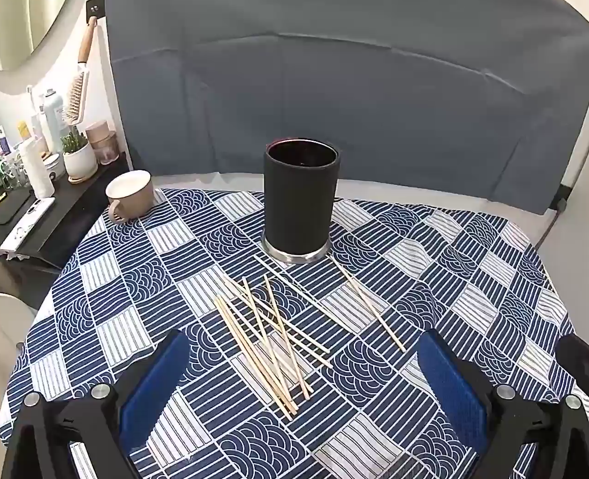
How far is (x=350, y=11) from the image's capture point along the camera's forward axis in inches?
14.93

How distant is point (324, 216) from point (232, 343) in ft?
0.72

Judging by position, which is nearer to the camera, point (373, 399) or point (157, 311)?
point (373, 399)

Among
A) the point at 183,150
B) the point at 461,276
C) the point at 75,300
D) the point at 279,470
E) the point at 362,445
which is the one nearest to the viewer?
the point at 279,470

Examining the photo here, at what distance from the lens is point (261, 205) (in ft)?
1.81

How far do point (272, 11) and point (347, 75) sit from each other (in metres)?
0.19

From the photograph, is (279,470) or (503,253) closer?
(279,470)

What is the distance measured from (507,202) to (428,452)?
2.211 feet

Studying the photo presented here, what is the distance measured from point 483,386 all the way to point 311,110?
0.55m

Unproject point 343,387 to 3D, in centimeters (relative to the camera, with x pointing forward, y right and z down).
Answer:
(29.9, 5.8, 17.5)

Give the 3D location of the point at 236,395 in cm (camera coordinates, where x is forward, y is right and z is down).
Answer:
(28.5, -6.8, 17.8)

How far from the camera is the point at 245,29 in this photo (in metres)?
0.41

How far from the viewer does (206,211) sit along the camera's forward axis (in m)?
0.53

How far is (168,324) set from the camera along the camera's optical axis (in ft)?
1.14

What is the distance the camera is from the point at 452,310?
38.0cm

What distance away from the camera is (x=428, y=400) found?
0.917ft

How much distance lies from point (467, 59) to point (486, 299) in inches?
18.11

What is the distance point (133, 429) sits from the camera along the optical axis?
0.06 m

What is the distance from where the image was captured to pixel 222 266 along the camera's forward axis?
43.2 cm

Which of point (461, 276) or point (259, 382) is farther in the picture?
point (461, 276)

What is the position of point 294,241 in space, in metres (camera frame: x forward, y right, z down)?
(0.426, 0.000, 0.003)

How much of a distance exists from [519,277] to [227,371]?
21.96 inches

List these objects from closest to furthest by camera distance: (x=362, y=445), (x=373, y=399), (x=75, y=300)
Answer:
(x=362, y=445) → (x=373, y=399) → (x=75, y=300)
